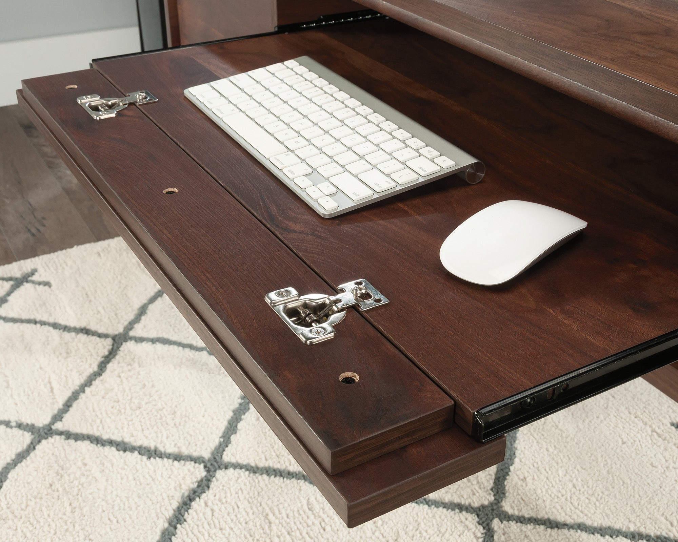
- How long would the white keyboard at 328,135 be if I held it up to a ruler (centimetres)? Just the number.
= 26.1
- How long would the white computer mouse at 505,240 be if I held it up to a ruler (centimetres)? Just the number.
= 10.6
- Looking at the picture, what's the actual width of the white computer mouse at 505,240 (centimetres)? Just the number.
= 5.4
